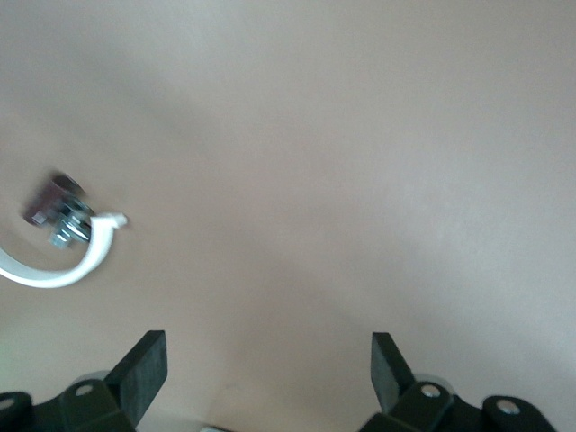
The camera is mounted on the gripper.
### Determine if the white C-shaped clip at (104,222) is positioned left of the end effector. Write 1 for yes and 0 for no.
1

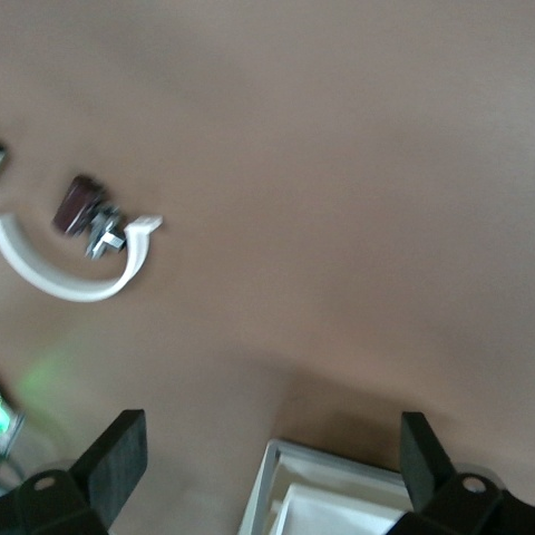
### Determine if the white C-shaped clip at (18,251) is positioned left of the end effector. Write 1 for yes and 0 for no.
1

